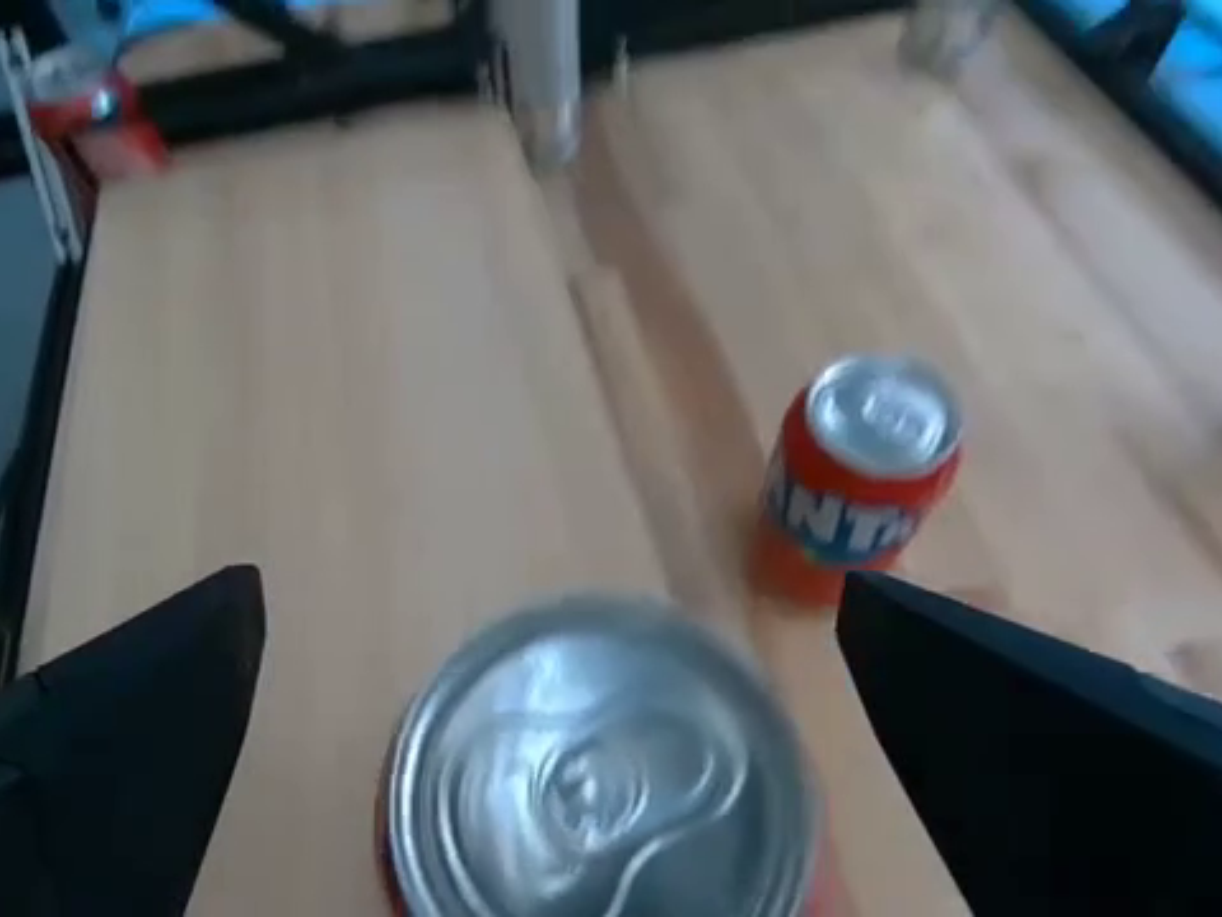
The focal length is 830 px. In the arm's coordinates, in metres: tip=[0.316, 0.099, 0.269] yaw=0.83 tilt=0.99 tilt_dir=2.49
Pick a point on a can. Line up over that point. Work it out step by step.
Can: pixel (594, 760)
Going straight down, the gripper lands at: (577, 634)
Offset right in the picture ≈ 0.001 m
Offset up in the picture ≈ -0.018 m
Picture right, in the arm's axes = (cos(yaw), sin(yaw)) = (cos(0.83), sin(0.83)) = (0.675, 0.738)
Picture up, in the arm's axes = (-sin(yaw), cos(yaw)) = (-0.738, 0.675)
Move = offset right × picture right + offset up × picture up = 0.001 × (0.675, 0.738) + (-0.018) × (-0.738, 0.675) = (0.014, -0.011) m
Goal = tip + move = (0.316, 0.099) + (0.014, -0.011) = (0.330, 0.088) m
Distance to move = √(0.014² + (-0.011)²) = 0.018 m
Lined up before the move (within 0.02 m)? 0.018 < 0.02, so yes
